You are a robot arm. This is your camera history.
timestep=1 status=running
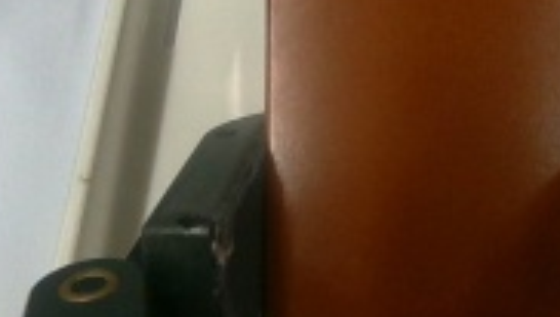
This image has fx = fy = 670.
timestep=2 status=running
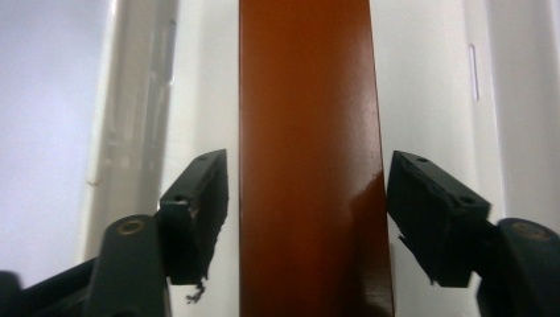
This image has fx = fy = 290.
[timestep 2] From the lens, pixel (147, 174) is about 5.4 inches away.
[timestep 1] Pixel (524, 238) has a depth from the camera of 3.0 inches.
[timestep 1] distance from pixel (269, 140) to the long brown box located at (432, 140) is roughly 0.8 inches
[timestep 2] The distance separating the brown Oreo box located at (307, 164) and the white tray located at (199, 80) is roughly 3.5 inches.
